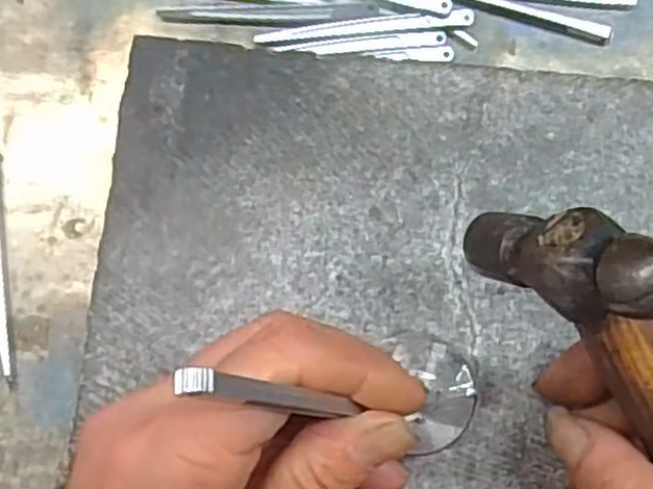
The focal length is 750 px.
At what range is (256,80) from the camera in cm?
25.5

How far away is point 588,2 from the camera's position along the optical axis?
0.310 metres

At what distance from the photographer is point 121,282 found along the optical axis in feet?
0.822

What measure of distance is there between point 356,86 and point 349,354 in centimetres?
10.8

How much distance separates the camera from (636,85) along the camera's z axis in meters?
0.248

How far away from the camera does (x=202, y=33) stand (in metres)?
0.318

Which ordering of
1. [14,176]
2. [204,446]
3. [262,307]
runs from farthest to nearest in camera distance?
1. [14,176]
2. [262,307]
3. [204,446]

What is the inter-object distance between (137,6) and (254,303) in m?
0.150

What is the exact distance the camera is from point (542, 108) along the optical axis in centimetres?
24.9

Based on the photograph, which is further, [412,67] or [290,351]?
[412,67]

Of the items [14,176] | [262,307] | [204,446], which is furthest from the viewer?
[14,176]

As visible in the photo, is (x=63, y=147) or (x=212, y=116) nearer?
(x=212, y=116)

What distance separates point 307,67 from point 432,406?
120mm

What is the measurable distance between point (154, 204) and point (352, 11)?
0.120 m

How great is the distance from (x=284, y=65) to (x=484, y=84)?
6.8 centimetres

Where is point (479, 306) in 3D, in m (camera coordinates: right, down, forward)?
(0.051, 0.021, 0.243)

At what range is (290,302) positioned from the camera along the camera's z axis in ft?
0.808

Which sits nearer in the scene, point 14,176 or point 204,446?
point 204,446

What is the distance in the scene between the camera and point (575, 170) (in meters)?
0.246

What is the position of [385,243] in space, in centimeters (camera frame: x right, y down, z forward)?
(2.0, 0.0, 24.7)

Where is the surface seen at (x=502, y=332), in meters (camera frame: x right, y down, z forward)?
(0.058, 0.029, 0.242)

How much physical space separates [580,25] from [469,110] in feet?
0.316

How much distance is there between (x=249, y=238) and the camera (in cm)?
24.9
